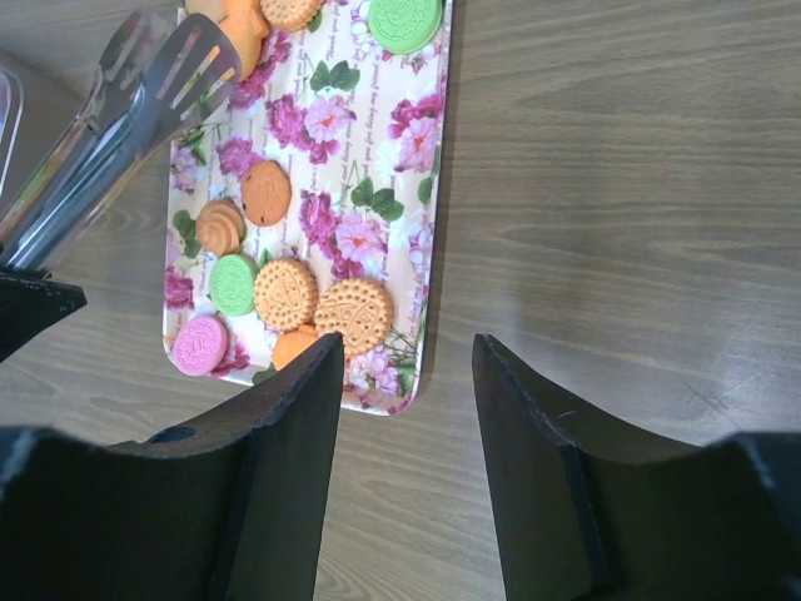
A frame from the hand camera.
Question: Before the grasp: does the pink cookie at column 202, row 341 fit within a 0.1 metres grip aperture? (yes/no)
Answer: Yes

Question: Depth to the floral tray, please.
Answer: 0.306 metres

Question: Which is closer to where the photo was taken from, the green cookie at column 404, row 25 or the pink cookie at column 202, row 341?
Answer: The green cookie

